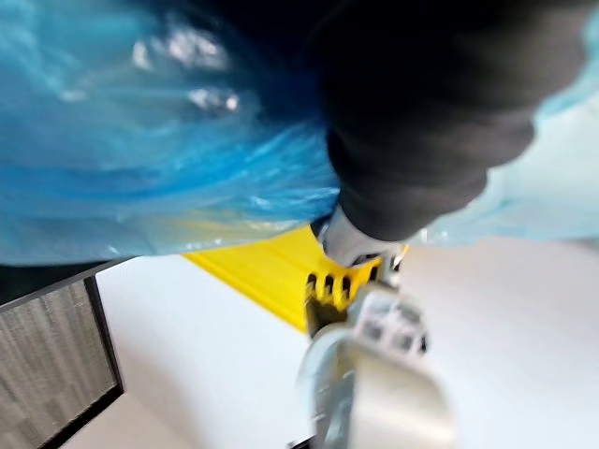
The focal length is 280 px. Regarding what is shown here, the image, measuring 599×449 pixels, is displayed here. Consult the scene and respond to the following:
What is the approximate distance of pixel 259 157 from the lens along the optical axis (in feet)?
0.264

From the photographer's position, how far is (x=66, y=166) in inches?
2.88

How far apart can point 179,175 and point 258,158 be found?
0.023m

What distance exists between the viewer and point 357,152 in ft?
0.193

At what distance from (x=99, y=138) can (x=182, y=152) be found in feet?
0.061

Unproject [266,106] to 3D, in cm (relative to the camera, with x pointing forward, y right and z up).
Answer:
(7.2, -1.1, 3.2)

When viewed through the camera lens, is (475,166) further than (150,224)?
No

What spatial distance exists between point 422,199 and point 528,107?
0.075ft

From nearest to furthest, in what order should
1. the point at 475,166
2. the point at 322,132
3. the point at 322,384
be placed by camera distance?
the point at 475,166
the point at 322,132
the point at 322,384

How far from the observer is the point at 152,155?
0.244 ft

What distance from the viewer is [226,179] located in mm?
84

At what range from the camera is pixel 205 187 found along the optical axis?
8.5cm

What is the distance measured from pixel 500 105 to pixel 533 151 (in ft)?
0.434

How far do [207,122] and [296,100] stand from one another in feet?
0.077

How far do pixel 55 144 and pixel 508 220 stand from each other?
22.0cm

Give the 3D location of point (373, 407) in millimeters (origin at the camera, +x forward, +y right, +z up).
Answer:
(113, 26, -70)

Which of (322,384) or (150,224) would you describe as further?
(322,384)

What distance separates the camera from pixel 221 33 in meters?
0.061

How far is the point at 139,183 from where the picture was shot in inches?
3.14

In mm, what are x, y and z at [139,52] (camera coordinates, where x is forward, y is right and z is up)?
(61, -37, 39)

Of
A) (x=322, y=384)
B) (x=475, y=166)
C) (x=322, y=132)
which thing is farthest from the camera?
(x=322, y=384)

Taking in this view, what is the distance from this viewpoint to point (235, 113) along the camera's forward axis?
7.3 centimetres

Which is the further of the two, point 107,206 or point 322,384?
point 322,384
